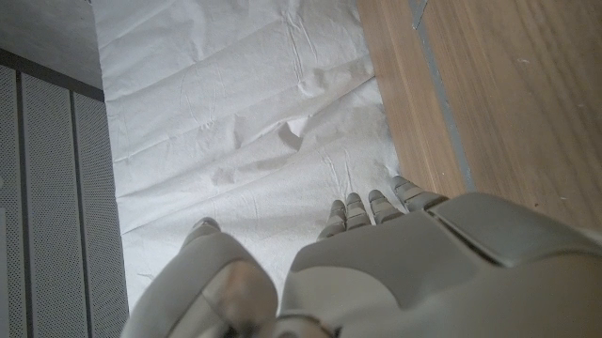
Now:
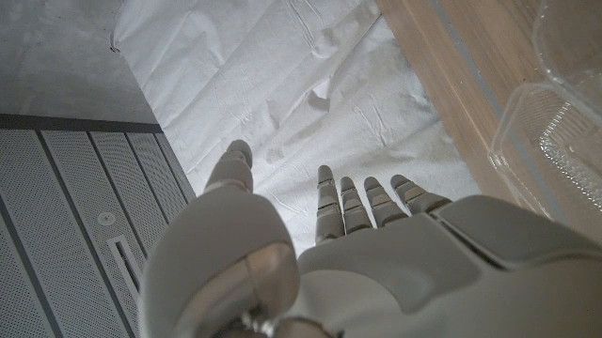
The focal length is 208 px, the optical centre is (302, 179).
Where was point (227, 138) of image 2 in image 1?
[177, 138]
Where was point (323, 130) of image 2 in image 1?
[286, 168]
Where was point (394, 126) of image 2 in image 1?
[361, 191]
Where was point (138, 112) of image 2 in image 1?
[98, 76]
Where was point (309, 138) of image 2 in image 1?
[269, 172]
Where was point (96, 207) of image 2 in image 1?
out of view
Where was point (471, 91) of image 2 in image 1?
[452, 187]
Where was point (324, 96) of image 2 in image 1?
[298, 133]
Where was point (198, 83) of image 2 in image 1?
[166, 68]
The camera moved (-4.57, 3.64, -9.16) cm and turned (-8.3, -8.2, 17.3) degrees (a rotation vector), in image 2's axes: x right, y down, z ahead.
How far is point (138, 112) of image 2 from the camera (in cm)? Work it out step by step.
Same point in image 1: (98, 76)
Lens distortion: small, but non-square pixels can throw off triangulation
Depth by eye ≈ 144.7 cm
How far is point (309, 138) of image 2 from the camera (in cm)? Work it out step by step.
Same point in image 1: (269, 172)
Lens distortion: small
Without the rotation = (269, 172) rotated by (8.3, 8.2, -17.3) degrees = (293, 148)
Shift in x = 293 - 309 = -16 px
Pixels from centre = 293 - 302 = -9 px
Depth = (focal length · move right - pixels from centre · move ahead) / shift = (208 · (-4.57) - (-9) · (-9.16)) / (-16) = (-950.56 - 82.44) / (-16) = -1033 / (-16) = 64.6 cm
